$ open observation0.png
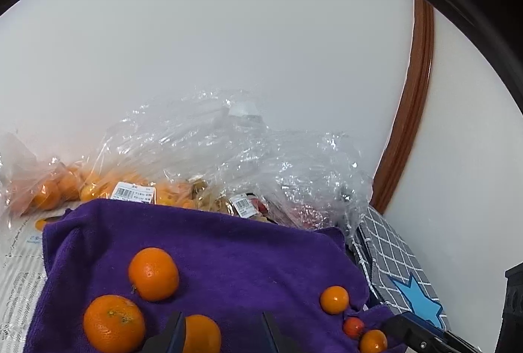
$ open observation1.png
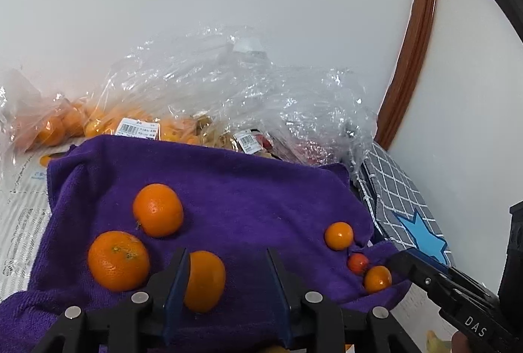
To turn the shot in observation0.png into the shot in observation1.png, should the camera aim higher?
no
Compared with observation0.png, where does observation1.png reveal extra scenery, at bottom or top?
bottom
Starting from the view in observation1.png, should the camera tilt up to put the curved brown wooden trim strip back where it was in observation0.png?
yes
